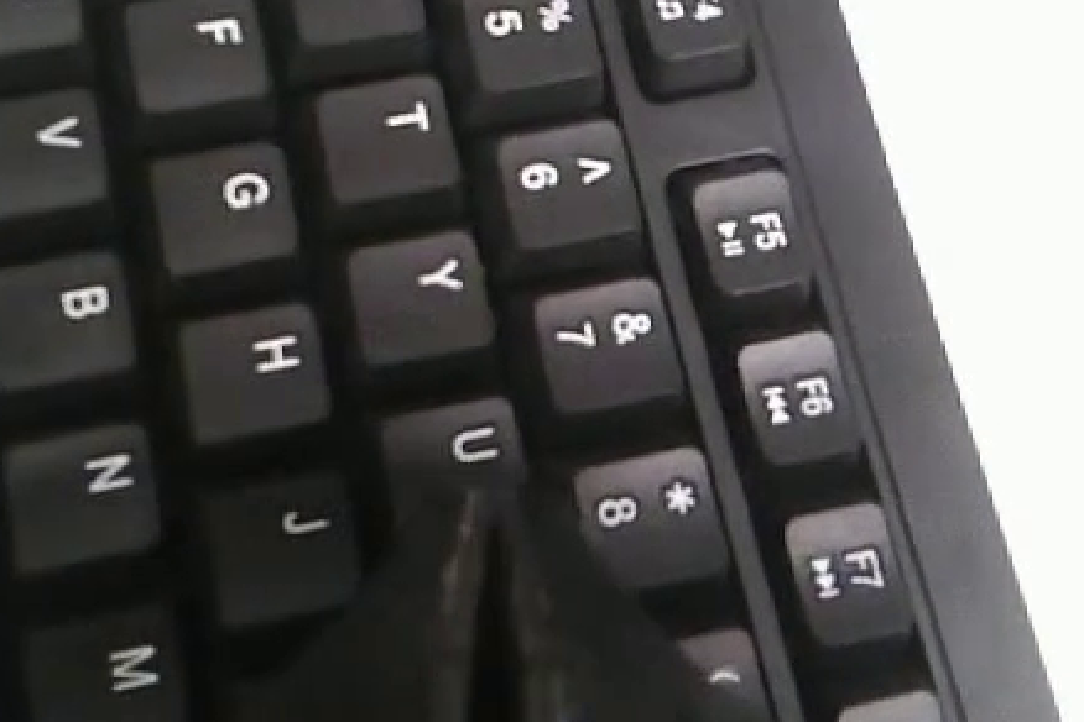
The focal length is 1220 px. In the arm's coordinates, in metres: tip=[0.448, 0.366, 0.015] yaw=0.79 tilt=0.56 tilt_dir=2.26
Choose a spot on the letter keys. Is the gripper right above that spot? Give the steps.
Letter keys: at (258, 199)
Where the gripper would land: (488, 636)
Offset right in the image: about -0.026 m
Offset up in the image: about 0.046 m
Image right, in the arm's axes = (cos(yaw), sin(yaw)) = (cos(0.79), sin(0.79)) = (0.704, 0.710)
Image up, in the arm's axes = (-sin(yaw), cos(yaw)) = (-0.710, 0.704)
Move = offset right * image right + offset up * image up = -0.026 * (0.704, 0.710) + 0.046 * (-0.710, 0.704) = (-0.051, 0.014) m
Goal = tip + move = (0.448, 0.366) + (-0.051, 0.014) = (0.397, 0.380) m
Distance to move = sqrt((-0.051)^2 + 0.014^2) = 0.053 m
Lined up (within 0.02 m)? 0.053 >= 0.02, so no
